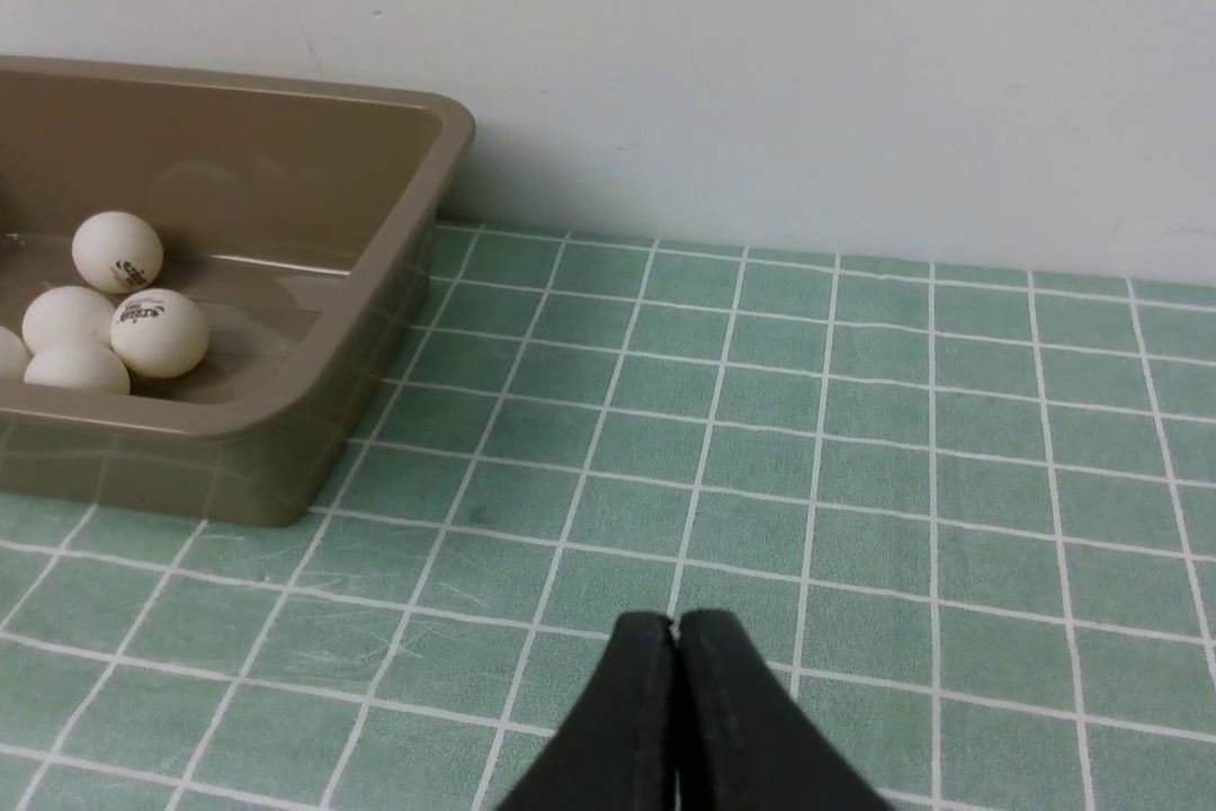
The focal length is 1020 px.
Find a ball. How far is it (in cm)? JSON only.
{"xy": [118, 251], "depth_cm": 48.8}
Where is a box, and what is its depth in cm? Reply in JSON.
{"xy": [284, 172], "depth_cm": 49.9}
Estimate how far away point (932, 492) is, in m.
0.42
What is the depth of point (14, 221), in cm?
54.0
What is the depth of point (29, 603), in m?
0.38
